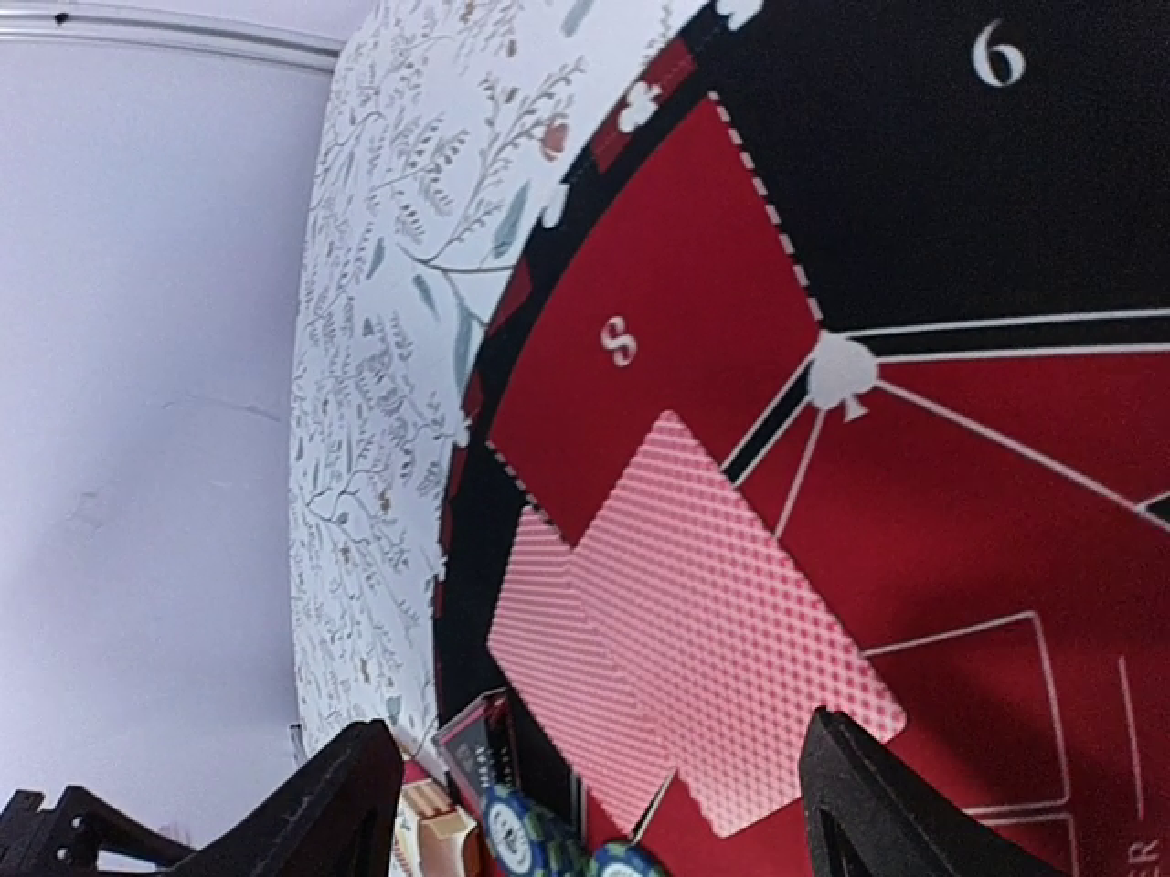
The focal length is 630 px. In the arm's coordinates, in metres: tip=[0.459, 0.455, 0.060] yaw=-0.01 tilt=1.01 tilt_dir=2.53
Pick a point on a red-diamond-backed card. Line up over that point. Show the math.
Red-diamond-backed card: at (728, 647)
Where the gripper would land: (768, 686)
Offset right in the image: about -0.011 m
Offset up in the image: about 0.007 m
Image right, in the arm's axes = (cos(yaw), sin(yaw)) = (cos(-0.01), sin(-0.01)) = (1.000, -0.010)
Image up, in the arm's axes = (-sin(yaw), cos(yaw)) = (0.010, 1.000)
Move = offset right * image right + offset up * image up = -0.011 * (1.000, -0.010) + 0.007 * (0.010, 1.000) = (-0.011, 0.007) m
Target = tip + move = (0.459, 0.455) + (-0.011, 0.007) = (0.448, 0.462) m
Distance to move = sqrt((-0.011)^2 + 0.007^2) = 0.013 m
Lined up before the move (within 0.02 m)? 0.013 < 0.02, so yes
